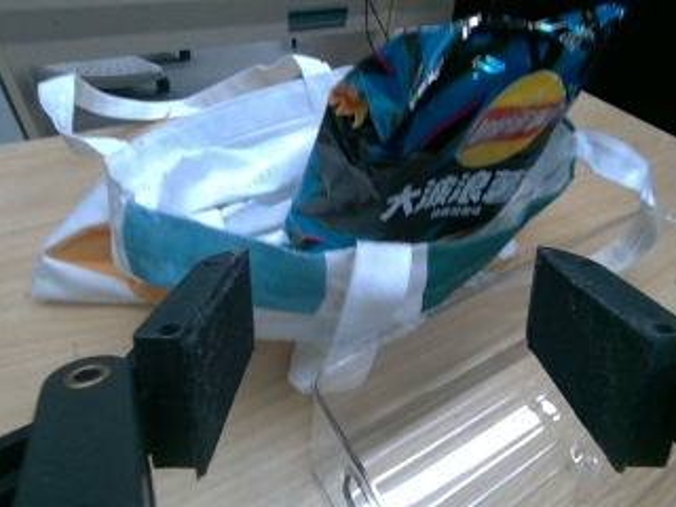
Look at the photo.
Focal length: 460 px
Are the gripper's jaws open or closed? They are open.
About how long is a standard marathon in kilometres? About 42 kilometres
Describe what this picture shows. A gripper's black jaws are in front of a clear plastic container and a white and teal fabric bag holding a shiny snack packet on a wooden table.
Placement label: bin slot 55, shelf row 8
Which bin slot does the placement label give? The label gives bin slot 55.
Give the depth of the spot at x=655, y=167 relative to the camera. I need it in cm. Format: JSON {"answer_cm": 48.0}
Relative to the spot at x=581, y=301, how far back does the tote at x=203, y=180 sit (cm)? Format: JSON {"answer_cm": 25.9}
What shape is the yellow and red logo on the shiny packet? The logo is an oval.
